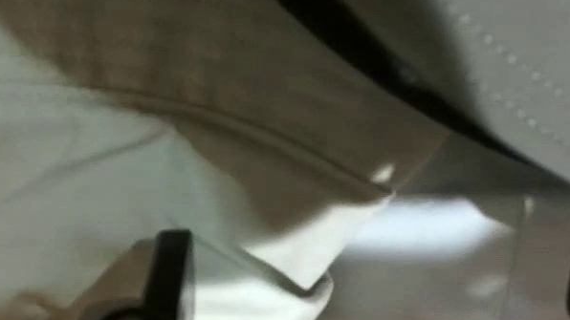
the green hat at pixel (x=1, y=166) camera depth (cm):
17.3
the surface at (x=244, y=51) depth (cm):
17.6
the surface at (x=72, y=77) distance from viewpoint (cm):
17.5
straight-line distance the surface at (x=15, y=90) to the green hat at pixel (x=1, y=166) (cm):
2.0
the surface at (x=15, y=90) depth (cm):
17.2
